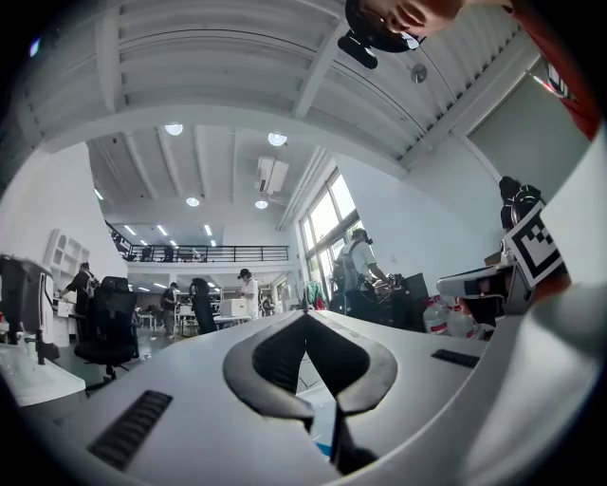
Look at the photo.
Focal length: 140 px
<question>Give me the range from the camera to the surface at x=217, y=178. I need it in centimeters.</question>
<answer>The surface at x=217, y=178 sits about 556.6 centimeters away.</answer>
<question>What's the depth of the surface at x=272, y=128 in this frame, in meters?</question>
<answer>Around 1.219 meters.</answer>
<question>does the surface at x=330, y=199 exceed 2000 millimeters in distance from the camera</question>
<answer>Yes.</answer>
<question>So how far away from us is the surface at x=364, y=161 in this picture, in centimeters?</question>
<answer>Its depth is about 179.2 centimeters.</answer>
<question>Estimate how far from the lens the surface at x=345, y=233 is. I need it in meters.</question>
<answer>Approximately 4.140 meters.</answer>
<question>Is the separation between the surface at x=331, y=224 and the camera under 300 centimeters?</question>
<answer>No.</answer>
